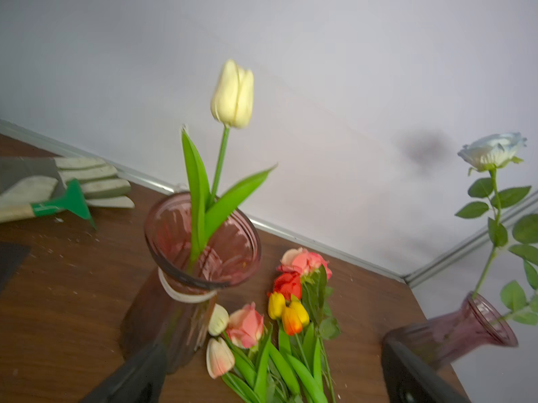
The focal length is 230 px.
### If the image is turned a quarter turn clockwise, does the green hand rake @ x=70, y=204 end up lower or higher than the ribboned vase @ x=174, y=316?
higher

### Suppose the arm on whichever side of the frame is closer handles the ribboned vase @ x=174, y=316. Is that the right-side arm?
no

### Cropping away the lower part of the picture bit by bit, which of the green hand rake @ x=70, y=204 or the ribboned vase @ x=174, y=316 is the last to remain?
the green hand rake

